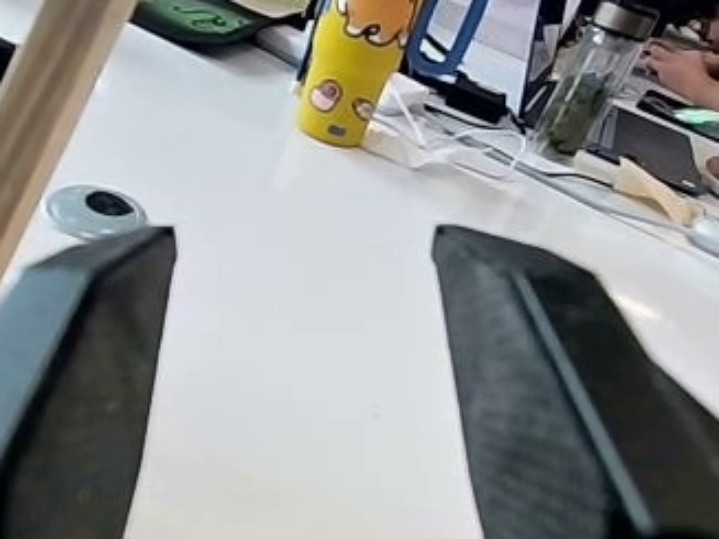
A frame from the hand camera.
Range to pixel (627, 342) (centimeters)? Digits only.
7.0
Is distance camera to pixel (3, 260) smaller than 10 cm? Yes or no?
No
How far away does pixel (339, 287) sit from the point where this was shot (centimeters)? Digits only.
40.7
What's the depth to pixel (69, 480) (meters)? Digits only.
0.064
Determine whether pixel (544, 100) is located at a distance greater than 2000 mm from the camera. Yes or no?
No
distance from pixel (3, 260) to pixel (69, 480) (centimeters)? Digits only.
17.0
